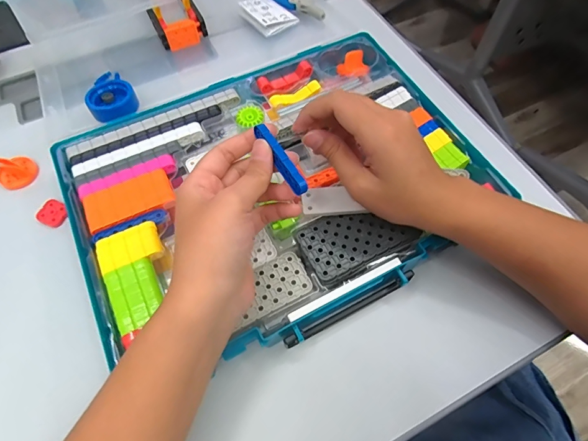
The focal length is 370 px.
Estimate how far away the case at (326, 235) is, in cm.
34.8
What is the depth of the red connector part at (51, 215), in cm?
35.9
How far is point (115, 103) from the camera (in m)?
0.38
